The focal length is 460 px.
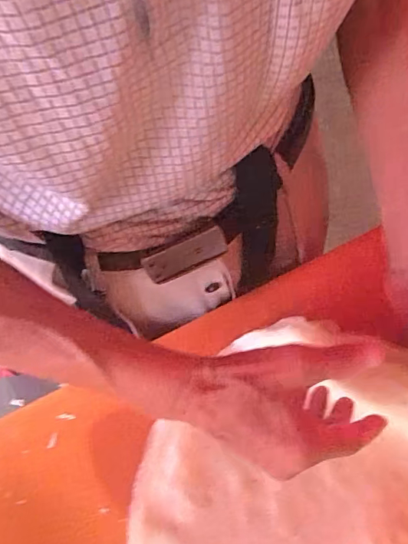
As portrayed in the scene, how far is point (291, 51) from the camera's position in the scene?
254mm

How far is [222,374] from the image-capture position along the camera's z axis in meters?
0.274

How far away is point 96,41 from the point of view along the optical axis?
20.3 cm

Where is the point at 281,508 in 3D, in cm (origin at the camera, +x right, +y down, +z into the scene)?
(6.7, 20.2, 37.2)

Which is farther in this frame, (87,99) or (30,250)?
(30,250)

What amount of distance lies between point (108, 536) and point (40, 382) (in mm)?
853

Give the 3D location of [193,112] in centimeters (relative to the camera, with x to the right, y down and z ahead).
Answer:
(-0.4, -8.4, 25.6)

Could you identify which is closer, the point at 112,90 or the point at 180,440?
the point at 112,90

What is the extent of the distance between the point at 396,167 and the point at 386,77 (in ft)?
0.218

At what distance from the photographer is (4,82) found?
0.683 ft

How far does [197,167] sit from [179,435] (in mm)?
238

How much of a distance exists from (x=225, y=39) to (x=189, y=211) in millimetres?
140

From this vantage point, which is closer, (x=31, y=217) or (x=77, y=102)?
(x=77, y=102)

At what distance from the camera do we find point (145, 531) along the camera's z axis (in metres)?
0.381

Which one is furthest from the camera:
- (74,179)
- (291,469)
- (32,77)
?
(291,469)

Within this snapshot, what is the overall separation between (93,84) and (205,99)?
60 millimetres

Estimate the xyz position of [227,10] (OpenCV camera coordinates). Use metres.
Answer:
(0.012, -0.114, 0.213)

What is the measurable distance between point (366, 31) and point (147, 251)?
233 mm

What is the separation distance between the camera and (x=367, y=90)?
35.7 centimetres

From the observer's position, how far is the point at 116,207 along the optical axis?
0.300 metres

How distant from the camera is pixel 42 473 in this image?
42.2cm

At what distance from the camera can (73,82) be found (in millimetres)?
212

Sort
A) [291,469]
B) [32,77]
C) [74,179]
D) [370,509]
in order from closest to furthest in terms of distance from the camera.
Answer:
[32,77]
[74,179]
[291,469]
[370,509]
